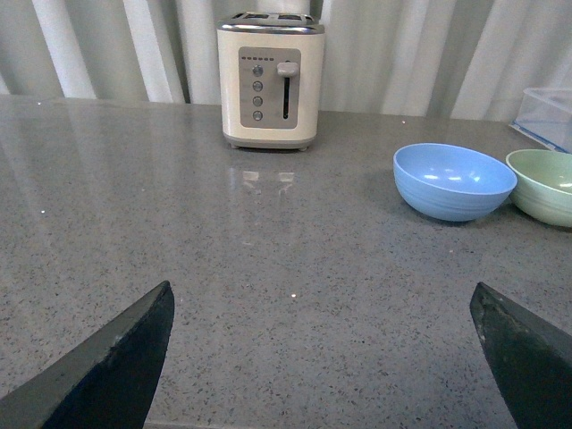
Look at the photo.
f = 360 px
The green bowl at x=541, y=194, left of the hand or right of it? right
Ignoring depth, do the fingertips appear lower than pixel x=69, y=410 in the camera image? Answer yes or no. No.
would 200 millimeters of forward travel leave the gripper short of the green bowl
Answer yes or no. Yes.
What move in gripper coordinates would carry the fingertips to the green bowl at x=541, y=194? 270 millimeters right, 99 millimeters down, 269 millimeters forward.
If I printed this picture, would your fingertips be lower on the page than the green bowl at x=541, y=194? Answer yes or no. Yes.
